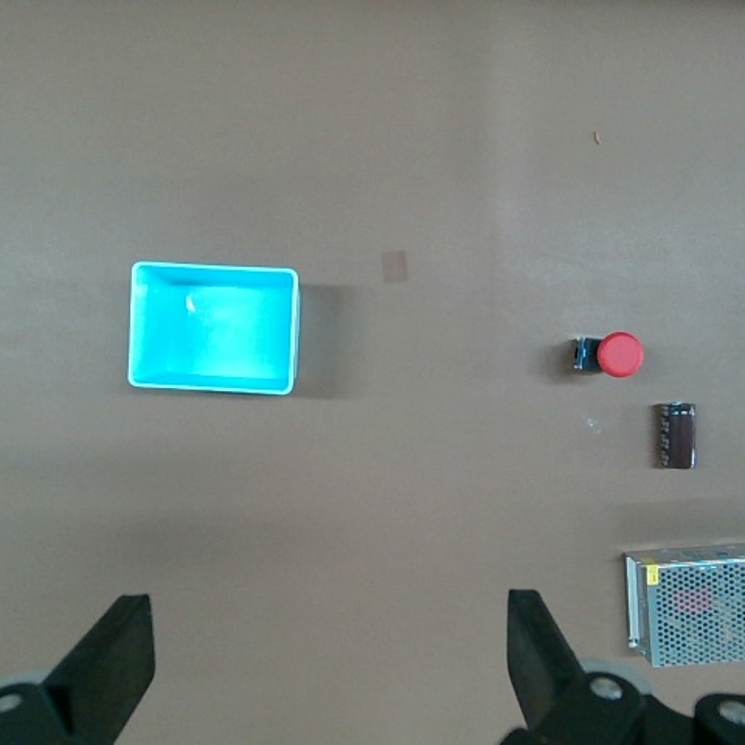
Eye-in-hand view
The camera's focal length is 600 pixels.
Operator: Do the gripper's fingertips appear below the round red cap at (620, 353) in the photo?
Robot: yes
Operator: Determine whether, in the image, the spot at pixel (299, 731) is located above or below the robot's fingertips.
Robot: below
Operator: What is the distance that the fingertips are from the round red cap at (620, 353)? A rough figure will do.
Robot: approx. 16in
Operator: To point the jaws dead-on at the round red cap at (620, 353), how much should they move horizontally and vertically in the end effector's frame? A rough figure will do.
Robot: right: 9in and up: 2in
